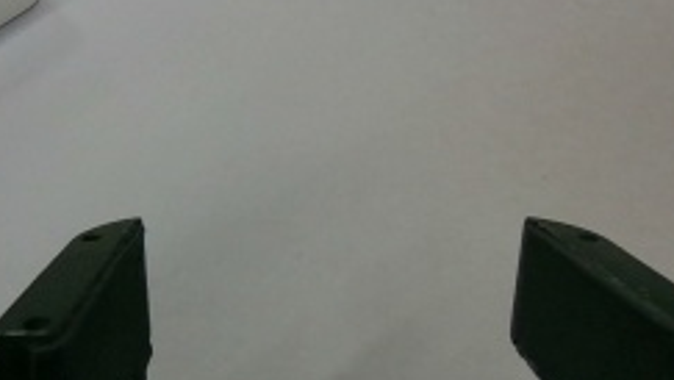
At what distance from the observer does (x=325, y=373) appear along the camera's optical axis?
0.156m

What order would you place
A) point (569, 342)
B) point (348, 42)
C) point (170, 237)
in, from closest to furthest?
point (569, 342), point (170, 237), point (348, 42)

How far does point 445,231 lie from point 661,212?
0.230 feet

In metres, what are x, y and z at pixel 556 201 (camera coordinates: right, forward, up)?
(0.068, 0.196, -0.004)

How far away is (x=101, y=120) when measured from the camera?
0.689ft

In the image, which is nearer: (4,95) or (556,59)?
(4,95)

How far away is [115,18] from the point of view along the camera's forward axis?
0.246 m

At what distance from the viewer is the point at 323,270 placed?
17.5 centimetres

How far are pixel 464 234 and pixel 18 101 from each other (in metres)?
0.167

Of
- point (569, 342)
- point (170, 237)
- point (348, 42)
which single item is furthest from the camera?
point (348, 42)

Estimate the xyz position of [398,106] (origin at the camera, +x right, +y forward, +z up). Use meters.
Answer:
(0.021, 0.218, 0.029)

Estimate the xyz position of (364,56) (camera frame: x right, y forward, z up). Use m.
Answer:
(0.010, 0.234, 0.051)

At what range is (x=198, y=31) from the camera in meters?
0.241

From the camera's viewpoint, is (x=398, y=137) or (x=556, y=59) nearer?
(x=398, y=137)

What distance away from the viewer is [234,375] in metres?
0.154

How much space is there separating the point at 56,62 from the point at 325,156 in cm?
11.6

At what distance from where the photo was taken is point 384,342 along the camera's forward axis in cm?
16.2

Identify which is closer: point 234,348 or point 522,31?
point 234,348

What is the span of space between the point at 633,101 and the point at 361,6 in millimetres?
109

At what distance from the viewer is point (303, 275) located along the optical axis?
0.174 metres

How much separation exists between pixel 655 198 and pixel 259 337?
13.4 cm

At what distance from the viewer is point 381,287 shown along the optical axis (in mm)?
173

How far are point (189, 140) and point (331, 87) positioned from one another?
0.055 m
